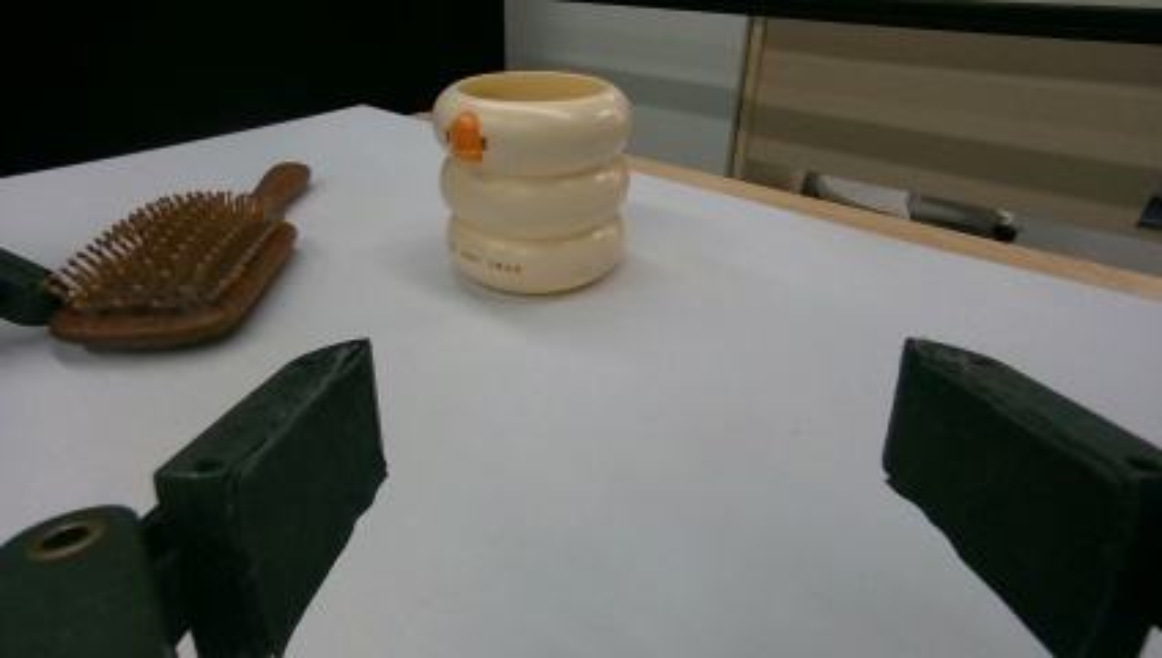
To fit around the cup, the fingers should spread 9.8 centimetres.
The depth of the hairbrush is 27.2 centimetres.
